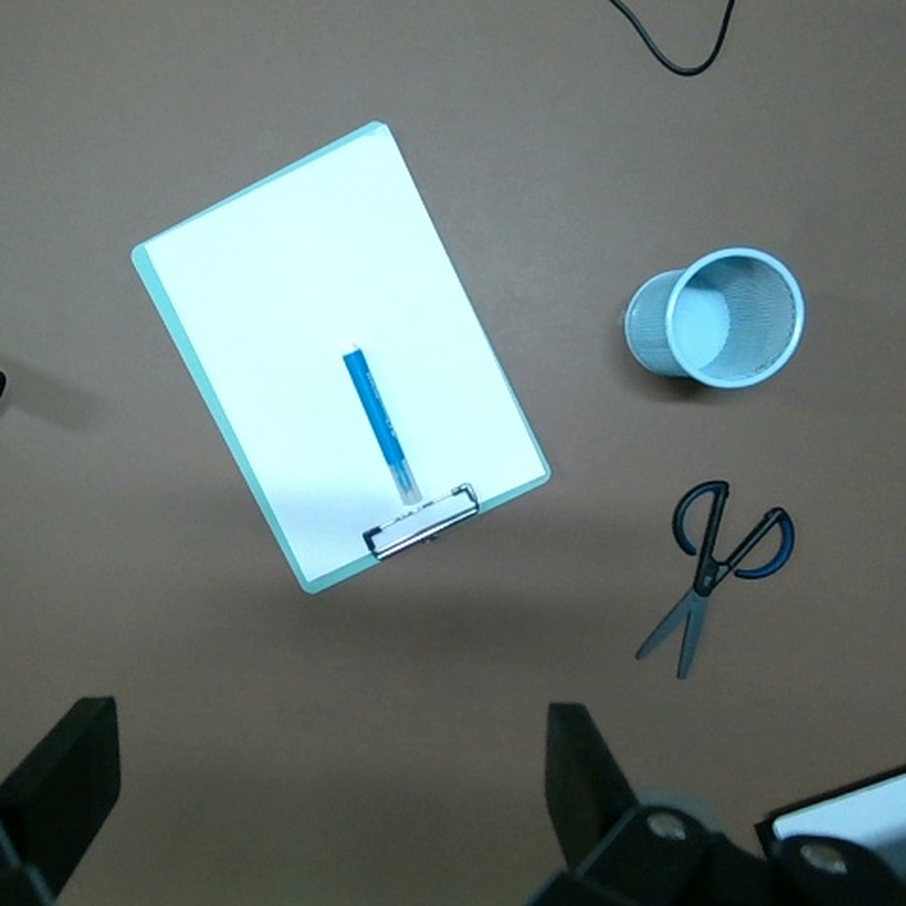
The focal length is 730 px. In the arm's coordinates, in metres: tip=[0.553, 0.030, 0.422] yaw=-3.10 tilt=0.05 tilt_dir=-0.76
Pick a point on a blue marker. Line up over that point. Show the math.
Blue marker: at (355, 359)
Where the gripper would land: (386, 487)
Offset right in the picture ≈ -0.022 m
Offset up in the picture ≈ 0.102 m
Picture right, in the arm's axes = (cos(yaw), sin(yaw)) = (cos(-3.10), sin(-3.10)) = (-0.999, -0.042)
Picture up, in the arm's axes = (-sin(yaw), cos(yaw)) = (0.042, -0.999)
Move = offset right * picture right + offset up * picture up = -0.022 * (-0.999, -0.042) + 0.102 * (0.042, -0.999) = (0.026, -0.101) m
Target = tip + move = (0.553, 0.030) + (0.026, -0.101) = (0.579, -0.071) m
Distance to move = sqrt(0.026^2 + (-0.101)^2) = 0.104 m
Lined up to begin with (within 0.02 m)? 0.104 >= 0.02, so no
